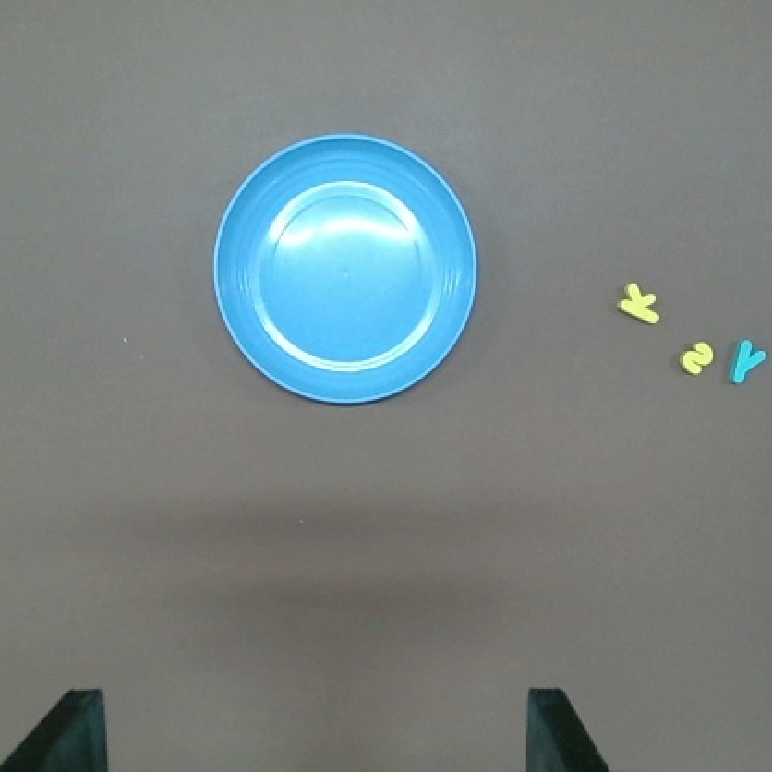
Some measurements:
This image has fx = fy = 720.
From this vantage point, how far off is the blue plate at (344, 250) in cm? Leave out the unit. 55.1
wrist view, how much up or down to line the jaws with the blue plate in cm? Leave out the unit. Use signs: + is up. +16.9
